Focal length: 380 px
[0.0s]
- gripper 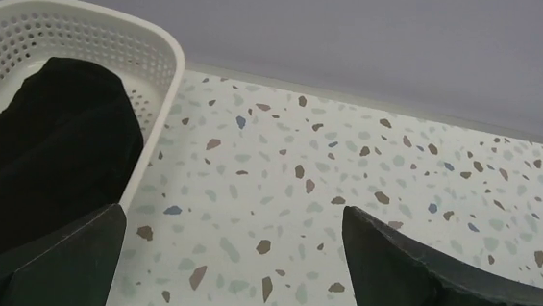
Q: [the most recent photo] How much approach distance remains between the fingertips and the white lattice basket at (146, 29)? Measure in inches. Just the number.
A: 13.0
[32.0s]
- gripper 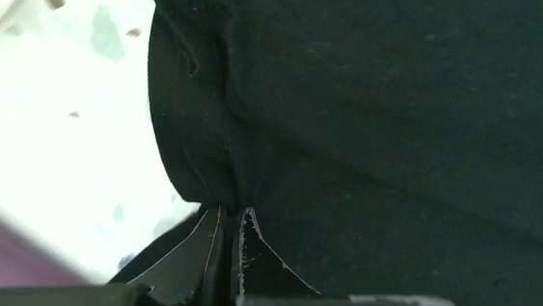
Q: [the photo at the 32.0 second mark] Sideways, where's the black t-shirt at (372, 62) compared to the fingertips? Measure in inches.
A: right by 2.1
